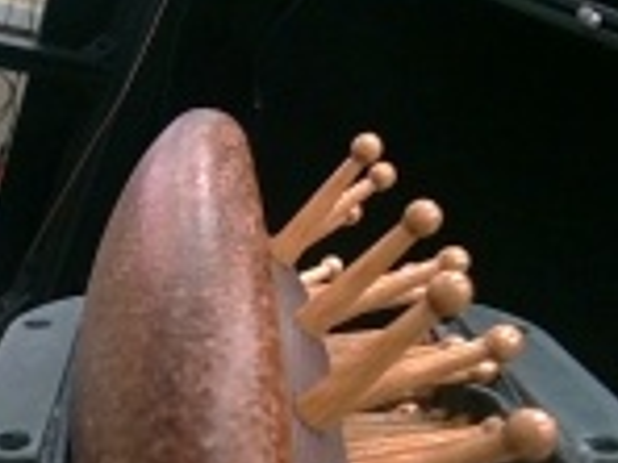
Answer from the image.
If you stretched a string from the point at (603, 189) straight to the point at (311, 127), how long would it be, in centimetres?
Best guess: 45.5cm.
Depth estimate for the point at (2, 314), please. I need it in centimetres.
148.0cm from the camera.
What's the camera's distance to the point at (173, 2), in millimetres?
Looks like 1395mm.
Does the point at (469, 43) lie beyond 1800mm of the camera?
no
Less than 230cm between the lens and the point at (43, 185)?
yes
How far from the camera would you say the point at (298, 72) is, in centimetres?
Close to 145.9cm.
